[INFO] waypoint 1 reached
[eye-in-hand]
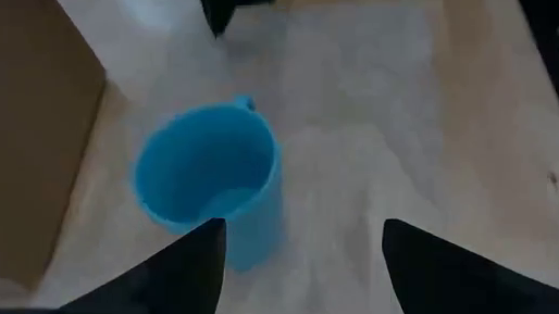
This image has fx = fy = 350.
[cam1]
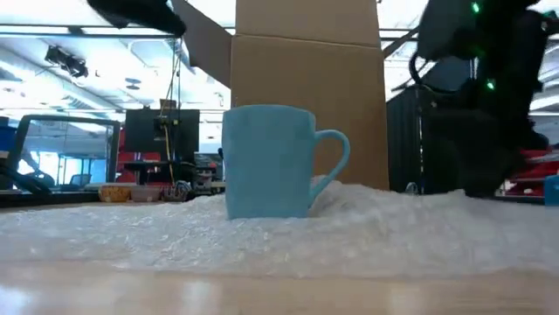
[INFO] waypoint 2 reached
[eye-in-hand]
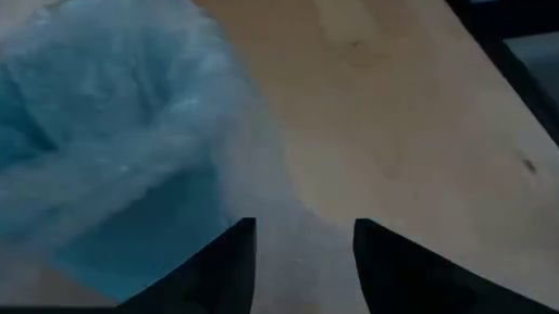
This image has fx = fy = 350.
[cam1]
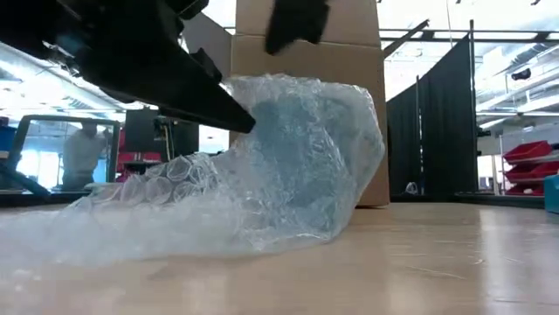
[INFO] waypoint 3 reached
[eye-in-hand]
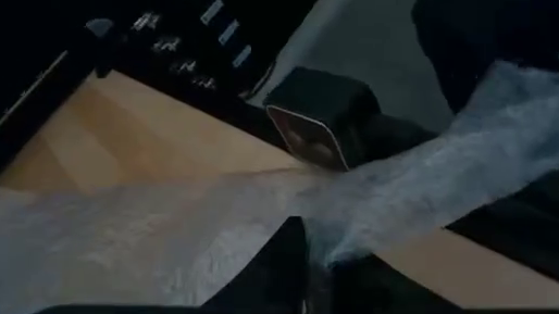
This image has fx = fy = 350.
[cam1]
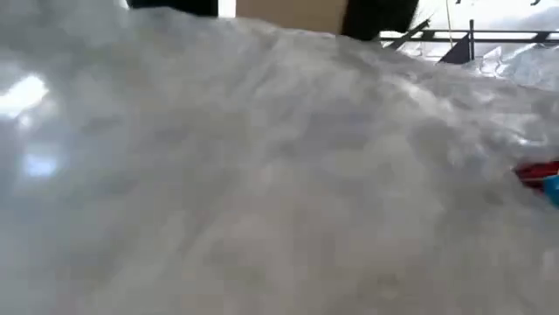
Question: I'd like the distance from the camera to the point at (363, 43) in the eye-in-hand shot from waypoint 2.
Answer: 296 millimeters

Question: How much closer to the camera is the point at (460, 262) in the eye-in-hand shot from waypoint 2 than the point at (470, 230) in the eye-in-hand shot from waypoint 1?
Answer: 81 millimeters

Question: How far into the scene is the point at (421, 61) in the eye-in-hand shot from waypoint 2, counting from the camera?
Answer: 279 millimeters

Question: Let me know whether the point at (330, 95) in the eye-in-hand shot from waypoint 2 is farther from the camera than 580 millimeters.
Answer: no

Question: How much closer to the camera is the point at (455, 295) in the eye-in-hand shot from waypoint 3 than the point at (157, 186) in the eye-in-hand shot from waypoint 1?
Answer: 91 millimeters

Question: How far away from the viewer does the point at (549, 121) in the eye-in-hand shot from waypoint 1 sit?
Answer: 302 millimeters

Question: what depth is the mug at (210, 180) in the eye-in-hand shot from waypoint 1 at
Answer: 278 millimeters

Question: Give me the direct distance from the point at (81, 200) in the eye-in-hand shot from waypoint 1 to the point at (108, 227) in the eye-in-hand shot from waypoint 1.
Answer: 46 millimeters

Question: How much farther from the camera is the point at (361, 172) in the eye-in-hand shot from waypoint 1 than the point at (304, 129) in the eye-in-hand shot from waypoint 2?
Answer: 61 millimeters

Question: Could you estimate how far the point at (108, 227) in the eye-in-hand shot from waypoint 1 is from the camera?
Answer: 299 millimeters

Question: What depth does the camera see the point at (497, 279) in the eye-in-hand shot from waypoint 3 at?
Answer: 128 millimeters

